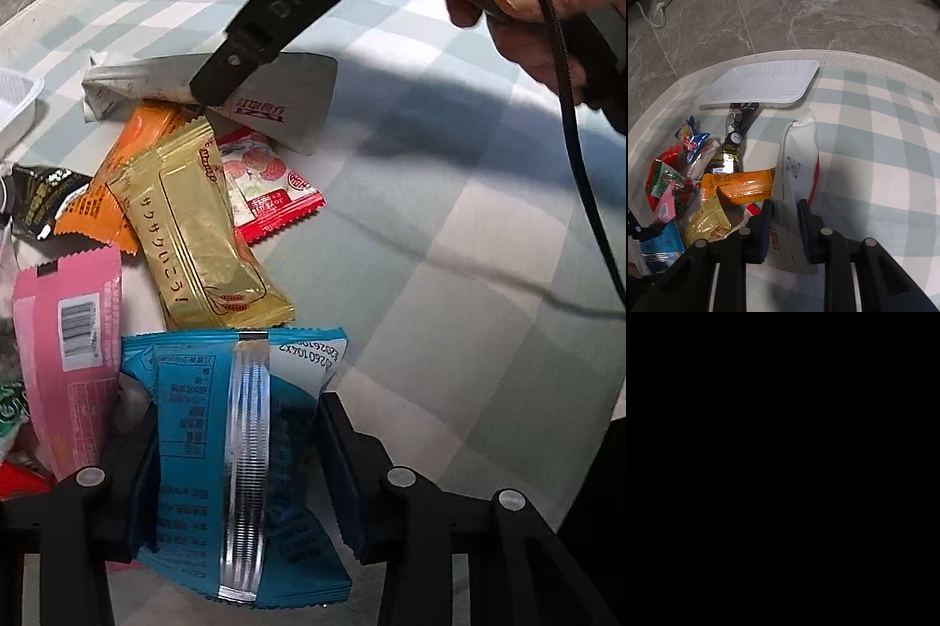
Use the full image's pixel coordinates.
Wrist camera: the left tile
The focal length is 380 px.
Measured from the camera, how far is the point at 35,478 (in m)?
0.111

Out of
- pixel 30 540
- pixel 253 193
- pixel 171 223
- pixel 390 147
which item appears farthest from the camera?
pixel 390 147

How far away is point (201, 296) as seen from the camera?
0.435ft

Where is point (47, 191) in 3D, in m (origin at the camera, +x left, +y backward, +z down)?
(0.129, -0.151, -0.062)

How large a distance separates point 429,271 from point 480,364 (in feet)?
0.147

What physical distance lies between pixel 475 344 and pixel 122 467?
13.9cm

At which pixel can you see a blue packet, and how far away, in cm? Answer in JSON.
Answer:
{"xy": [239, 467], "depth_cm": 8.3}

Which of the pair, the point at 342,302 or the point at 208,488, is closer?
the point at 208,488

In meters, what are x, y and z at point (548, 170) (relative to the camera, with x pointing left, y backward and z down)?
(-0.146, -0.189, -0.083)

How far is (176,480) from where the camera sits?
0.264 ft

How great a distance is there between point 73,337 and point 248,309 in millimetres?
62

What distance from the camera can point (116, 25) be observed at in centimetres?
30.6

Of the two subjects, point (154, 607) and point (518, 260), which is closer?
point (154, 607)

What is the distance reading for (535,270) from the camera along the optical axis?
16.6 centimetres

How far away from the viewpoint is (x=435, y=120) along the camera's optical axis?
0.649 ft

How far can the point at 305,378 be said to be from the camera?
0.112 m

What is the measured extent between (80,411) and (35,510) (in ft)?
0.169

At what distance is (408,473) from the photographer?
0.258 feet
